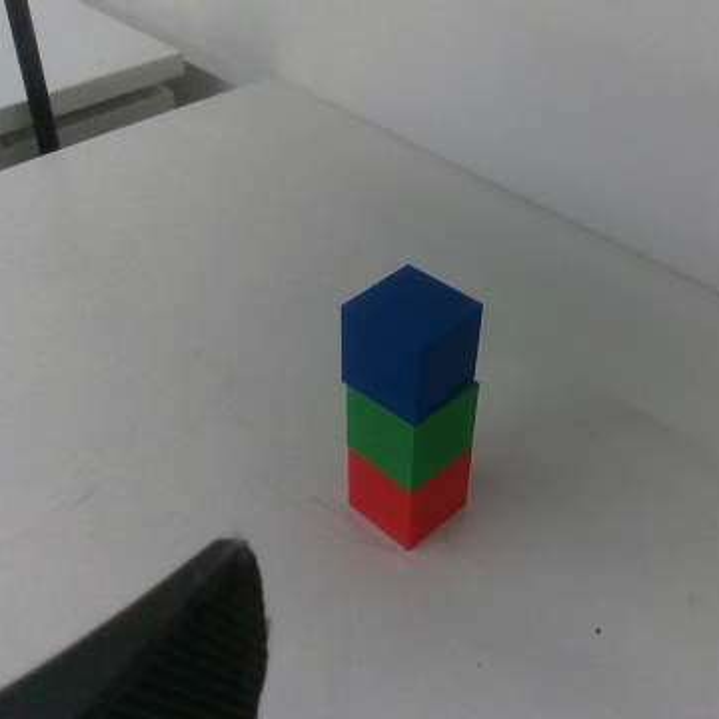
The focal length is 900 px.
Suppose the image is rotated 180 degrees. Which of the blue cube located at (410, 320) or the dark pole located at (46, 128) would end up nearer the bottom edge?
The dark pole
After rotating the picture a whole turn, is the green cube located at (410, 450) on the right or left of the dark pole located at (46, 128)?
Right
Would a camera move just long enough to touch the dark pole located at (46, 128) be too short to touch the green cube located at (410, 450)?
No
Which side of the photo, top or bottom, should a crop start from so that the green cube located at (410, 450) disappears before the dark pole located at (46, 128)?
Bottom
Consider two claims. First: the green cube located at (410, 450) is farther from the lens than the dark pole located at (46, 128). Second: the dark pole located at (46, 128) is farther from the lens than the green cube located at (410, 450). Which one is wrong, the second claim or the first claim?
The first claim
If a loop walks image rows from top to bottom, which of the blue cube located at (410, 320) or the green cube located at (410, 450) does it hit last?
The green cube
